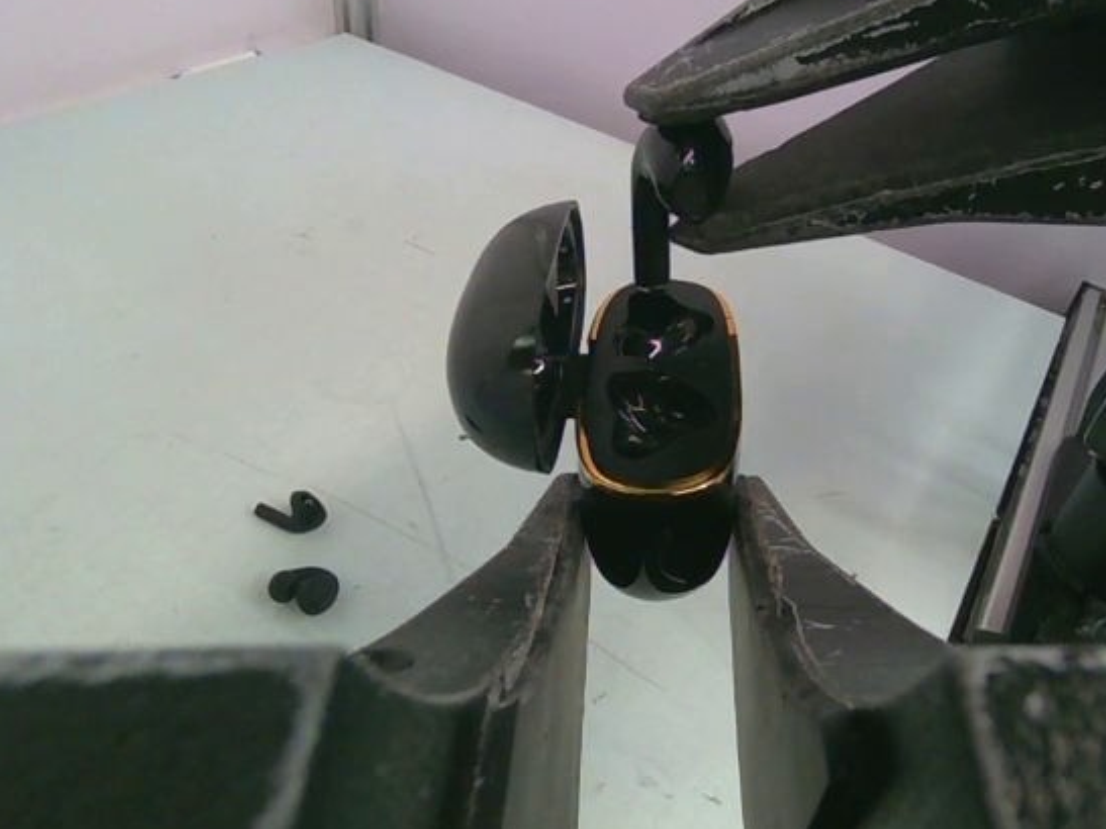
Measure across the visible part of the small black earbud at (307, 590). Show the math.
Physical size ≈ 2.7 cm
Endpoints: (267, 590), (338, 590)
Size in the image = 338 - 267 = 71 px
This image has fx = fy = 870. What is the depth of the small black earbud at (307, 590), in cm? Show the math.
Distance = focal length * physical size / size in the image = 870 * 2.7 / 71 = 33.1 cm
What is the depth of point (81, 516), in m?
0.366
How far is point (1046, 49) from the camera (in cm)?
12.6
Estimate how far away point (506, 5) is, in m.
0.781
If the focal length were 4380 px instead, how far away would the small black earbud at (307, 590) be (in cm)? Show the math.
Distance = focal length * physical size / size in the image = 4380 * 2.7 / 71 = 166.6 cm
